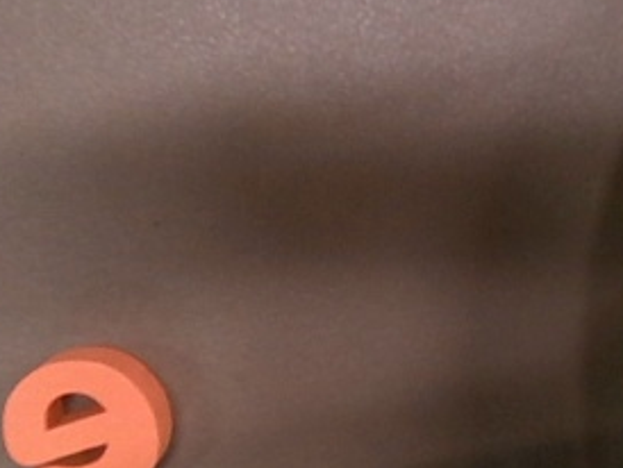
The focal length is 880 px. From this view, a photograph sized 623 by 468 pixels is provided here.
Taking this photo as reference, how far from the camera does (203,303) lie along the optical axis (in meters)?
0.15

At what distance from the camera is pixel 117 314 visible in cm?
15.2

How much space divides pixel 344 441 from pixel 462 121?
0.06m

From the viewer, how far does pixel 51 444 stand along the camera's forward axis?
148mm

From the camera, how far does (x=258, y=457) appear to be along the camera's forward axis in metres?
0.15

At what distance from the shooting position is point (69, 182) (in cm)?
14.9

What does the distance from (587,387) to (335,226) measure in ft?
0.17

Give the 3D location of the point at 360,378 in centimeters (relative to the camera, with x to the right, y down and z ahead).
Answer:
(0.8, 2.4, 14.8)

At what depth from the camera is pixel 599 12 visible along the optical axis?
0.435ft

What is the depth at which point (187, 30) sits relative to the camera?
5.58 inches

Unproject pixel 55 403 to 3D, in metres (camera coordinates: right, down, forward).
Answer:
(-0.041, 0.028, 0.149)

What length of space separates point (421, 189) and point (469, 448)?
4.6cm

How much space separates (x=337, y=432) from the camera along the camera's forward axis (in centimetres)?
15.1

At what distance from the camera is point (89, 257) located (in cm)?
15.0

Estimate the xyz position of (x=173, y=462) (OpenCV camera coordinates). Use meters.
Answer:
(-0.023, 0.040, 0.155)

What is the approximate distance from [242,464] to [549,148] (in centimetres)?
7.5

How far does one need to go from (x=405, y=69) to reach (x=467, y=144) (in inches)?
0.59
